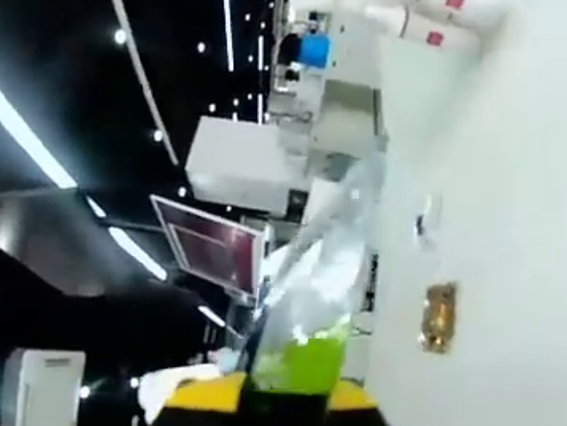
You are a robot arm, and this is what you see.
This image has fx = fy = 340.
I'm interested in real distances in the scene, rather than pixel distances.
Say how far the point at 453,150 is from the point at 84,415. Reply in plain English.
13.6 feet or so.
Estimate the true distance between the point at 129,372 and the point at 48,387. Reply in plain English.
Estimated: 6.4 feet.
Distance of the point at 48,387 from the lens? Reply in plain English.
Somewhere near 6.2 feet.
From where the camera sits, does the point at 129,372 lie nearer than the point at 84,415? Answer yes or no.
no
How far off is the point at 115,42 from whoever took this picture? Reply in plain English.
Close to 8.8 feet.
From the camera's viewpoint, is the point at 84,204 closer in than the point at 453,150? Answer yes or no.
no
